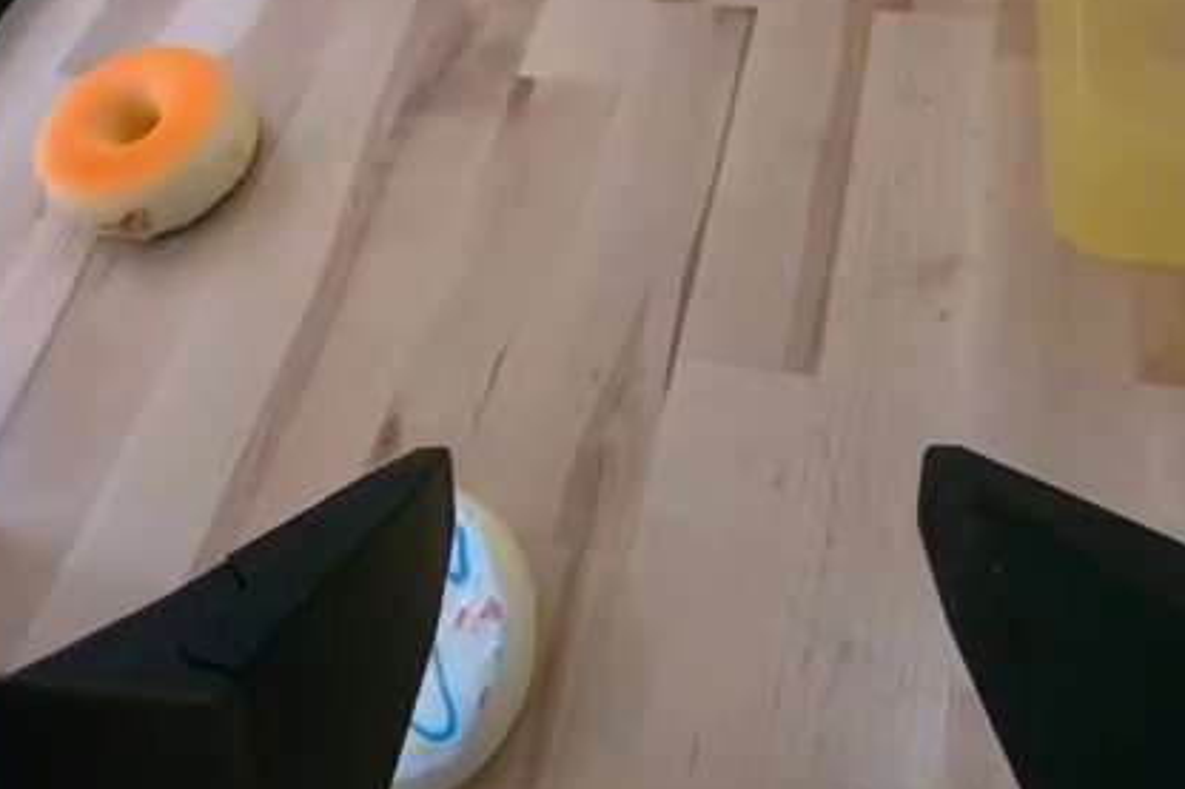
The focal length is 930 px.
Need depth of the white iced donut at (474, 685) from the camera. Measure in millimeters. 220
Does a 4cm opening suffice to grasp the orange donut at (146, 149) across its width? no
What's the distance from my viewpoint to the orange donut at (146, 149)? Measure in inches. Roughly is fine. 13
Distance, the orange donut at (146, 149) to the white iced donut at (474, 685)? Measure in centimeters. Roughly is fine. 23
